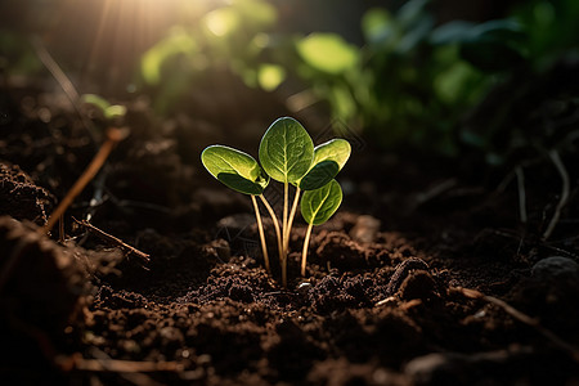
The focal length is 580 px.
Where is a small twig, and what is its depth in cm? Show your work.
Location: (125, 366)
Endpoints: (73, 364), (183, 367)
Size in the image = sqrt((183 - 73)^2 + (367 - 364)^2) = 110 px
Physical size ≈ 3.6 cm
Distance = focal length * physical size / size in the image = 580 * 3.6 / 110 = 19.0 cm
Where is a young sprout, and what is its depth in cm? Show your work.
Location: (287, 170)
Endpoints: (209, 147), (339, 205)
Size in the image = sqrt((339 - 209)^2 + (205 - 147)^2) = 142 px
Physical size ≈ 5.6 cm
Distance = focal length * physical size / size in the image = 580 * 5.6 / 142 = 22.9 cm
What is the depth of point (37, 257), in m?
0.189
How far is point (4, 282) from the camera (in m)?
0.183
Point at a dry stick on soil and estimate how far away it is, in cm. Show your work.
Location: (86, 175)
Endpoints: (44, 232), (120, 129)
Size in the image = sqrt((120 - 44)^2 + (232 - 129)^2) = 128 px
Physical size ≈ 4.4 cm
Distance = focal length * physical size / size in the image = 580 * 4.4 / 128 = 19.9 cm
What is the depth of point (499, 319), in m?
0.209
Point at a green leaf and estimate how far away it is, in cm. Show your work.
Location: (234, 169)
Endpoints: (203, 151), (265, 187)
Size in the image = sqrt((265 - 203)^2 + (187 - 151)^2) = 72 px
Physical size ≈ 2.8 cm
Distance = focal length * physical size / size in the image = 580 * 2.8 / 72 = 22.6 cm
